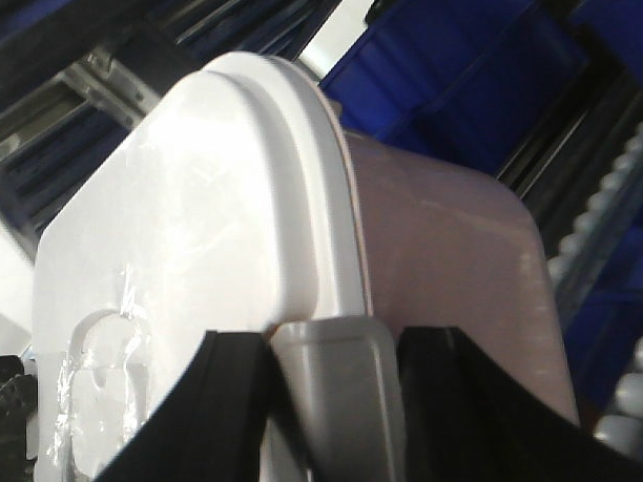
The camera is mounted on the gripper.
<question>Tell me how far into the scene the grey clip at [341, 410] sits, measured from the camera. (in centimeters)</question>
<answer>about 10.0 centimeters</answer>
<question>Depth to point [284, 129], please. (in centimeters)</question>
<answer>about 13.4 centimeters</answer>
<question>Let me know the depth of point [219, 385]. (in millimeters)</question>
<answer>about 89 millimeters</answer>
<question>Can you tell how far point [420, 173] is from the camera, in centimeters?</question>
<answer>about 18.6 centimeters</answer>
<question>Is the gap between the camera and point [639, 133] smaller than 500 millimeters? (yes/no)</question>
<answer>no</answer>
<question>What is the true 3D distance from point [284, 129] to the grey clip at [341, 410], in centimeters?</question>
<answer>about 7.1 centimeters</answer>
